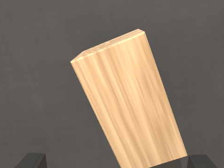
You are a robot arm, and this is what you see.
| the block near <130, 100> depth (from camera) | 82 millimetres. |
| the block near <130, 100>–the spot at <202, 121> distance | 59 millimetres. |
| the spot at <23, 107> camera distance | 117 millimetres. |
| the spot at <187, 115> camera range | 114 millimetres. |
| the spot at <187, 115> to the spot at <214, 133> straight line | 21 millimetres. |
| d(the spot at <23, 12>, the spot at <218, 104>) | 116 millimetres. |
